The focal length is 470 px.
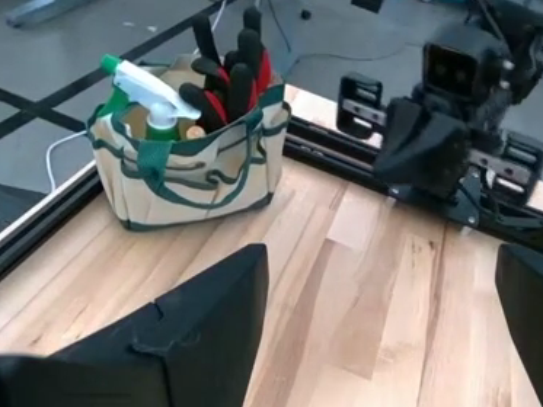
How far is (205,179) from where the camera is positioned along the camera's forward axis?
18.25 inches

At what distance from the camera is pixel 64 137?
1.92 metres

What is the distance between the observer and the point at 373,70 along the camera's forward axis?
2.81 meters

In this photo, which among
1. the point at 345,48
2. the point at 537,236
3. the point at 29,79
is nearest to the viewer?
the point at 537,236

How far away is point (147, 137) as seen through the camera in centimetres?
45.5

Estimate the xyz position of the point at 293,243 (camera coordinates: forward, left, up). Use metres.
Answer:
(0.547, -0.027, -0.046)

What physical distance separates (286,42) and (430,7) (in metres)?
1.96

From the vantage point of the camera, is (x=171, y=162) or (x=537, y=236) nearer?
(x=171, y=162)

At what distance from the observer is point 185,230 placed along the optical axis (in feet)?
1.76

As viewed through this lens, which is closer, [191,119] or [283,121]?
[191,119]

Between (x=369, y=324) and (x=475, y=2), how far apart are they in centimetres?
32.3

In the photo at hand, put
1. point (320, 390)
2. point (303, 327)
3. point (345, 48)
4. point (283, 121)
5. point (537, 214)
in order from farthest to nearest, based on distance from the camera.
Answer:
point (345, 48) → point (537, 214) → point (283, 121) → point (303, 327) → point (320, 390)

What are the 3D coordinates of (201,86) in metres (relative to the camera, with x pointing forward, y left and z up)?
(0.467, 0.066, 0.113)

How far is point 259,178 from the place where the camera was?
52.3cm

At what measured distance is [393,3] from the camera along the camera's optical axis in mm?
3770

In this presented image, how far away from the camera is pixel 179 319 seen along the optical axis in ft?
0.24

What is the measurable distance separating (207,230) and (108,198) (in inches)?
4.51

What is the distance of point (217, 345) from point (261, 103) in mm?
423

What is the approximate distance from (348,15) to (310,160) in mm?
3068

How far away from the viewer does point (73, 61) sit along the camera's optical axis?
2.32 m

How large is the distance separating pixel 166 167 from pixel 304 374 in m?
0.22

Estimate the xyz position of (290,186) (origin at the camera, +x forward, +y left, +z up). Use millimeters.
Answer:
(617, -26, 22)

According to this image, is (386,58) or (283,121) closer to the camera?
(283,121)
